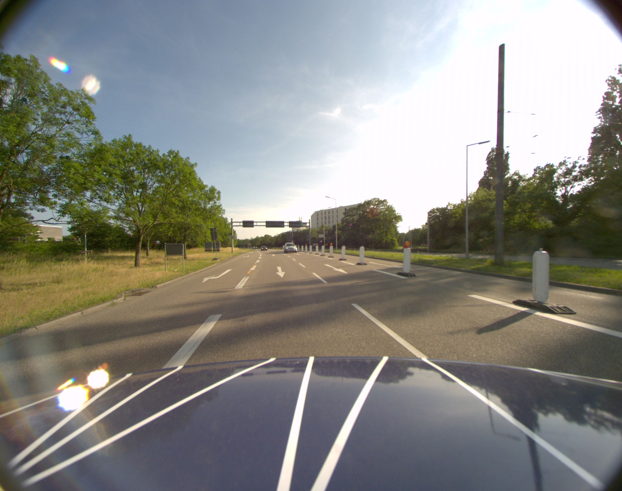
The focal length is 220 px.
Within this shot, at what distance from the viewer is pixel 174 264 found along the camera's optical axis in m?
19.5

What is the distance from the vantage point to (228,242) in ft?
255

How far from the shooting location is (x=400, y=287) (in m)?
7.71

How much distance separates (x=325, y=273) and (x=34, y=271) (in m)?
17.4

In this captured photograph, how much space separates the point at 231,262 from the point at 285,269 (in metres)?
10.5

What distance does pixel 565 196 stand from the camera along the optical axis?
23935 millimetres

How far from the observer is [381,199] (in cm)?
5742

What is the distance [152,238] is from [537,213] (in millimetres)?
55886

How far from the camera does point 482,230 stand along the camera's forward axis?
3779 centimetres

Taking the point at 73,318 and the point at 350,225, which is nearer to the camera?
the point at 73,318

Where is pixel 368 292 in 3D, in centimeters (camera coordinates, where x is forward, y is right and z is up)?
(710, 184, -144)

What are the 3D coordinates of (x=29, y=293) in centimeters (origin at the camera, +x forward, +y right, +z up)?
(846, -1096, -178)

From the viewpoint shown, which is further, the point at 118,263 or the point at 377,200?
the point at 377,200

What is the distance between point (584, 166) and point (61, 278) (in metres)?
46.1

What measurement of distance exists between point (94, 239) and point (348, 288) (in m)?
43.9

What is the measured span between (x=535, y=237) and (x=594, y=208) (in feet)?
31.0

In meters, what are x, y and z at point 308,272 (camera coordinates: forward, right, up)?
(12.20, -0.18, -1.40)

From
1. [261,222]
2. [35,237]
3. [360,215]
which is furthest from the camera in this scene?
[360,215]

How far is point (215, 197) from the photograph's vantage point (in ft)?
82.2

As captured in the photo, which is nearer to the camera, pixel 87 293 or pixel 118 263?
pixel 87 293

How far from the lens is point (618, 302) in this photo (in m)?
5.18

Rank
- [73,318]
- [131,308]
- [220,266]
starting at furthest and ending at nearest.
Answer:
[220,266] → [131,308] → [73,318]

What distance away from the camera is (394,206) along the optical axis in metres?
54.3
